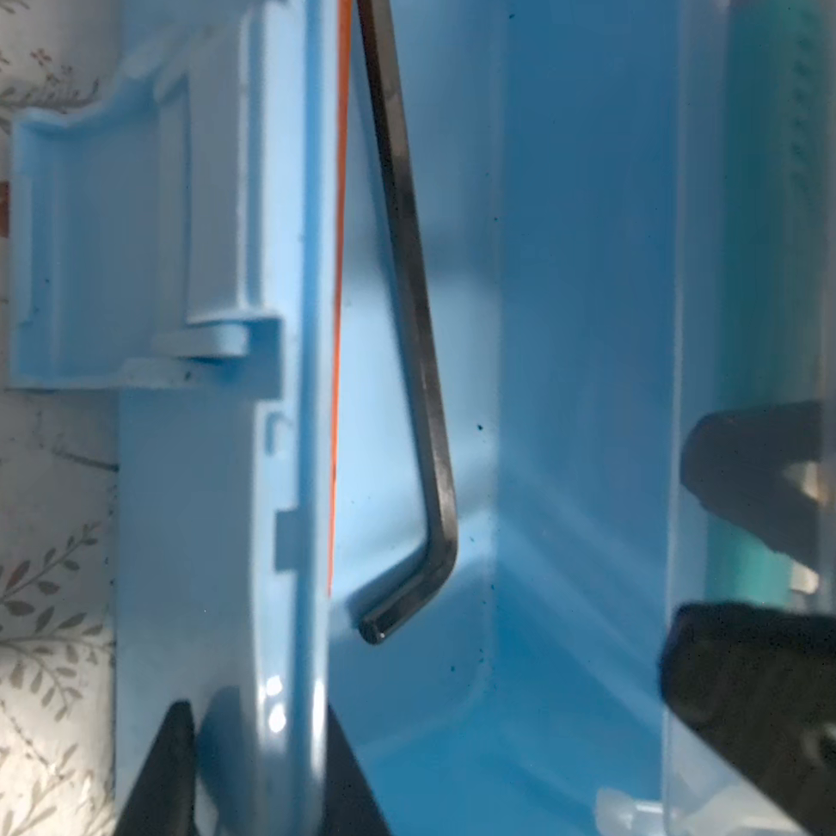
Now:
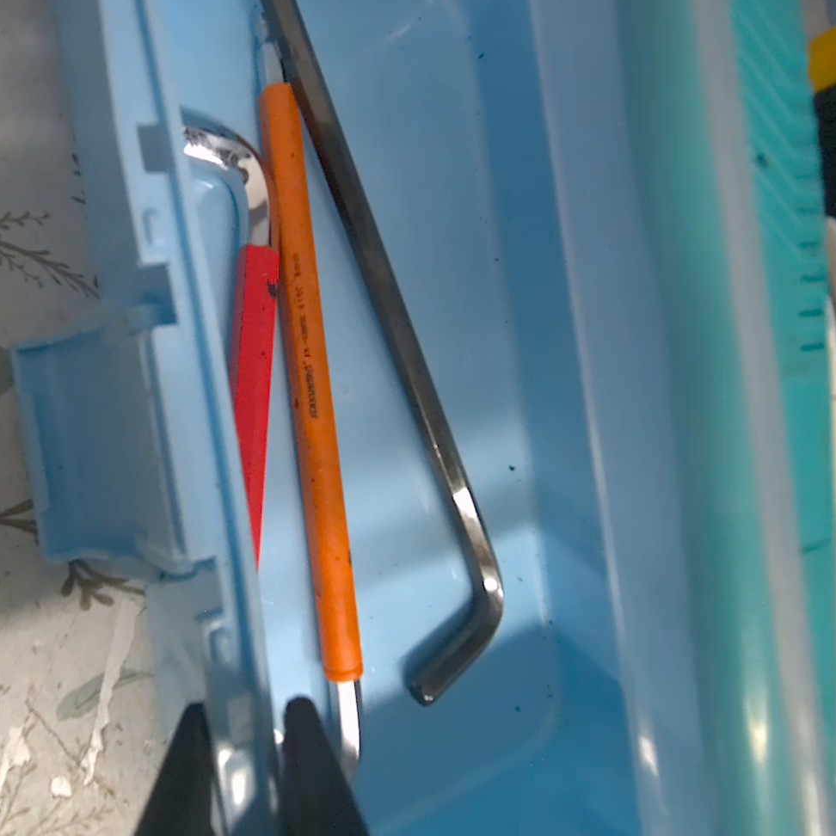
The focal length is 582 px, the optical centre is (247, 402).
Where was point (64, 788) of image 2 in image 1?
hidden
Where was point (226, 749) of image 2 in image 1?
moved
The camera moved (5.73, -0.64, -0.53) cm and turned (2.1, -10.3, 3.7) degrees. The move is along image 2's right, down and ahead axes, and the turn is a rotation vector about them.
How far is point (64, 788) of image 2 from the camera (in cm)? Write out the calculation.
In image 1: hidden, so can't triangulate
Depth ~ 14.4 cm
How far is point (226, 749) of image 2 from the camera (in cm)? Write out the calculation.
In image 1: it moved, so can't triangulate
Depth ~ 8.3 cm
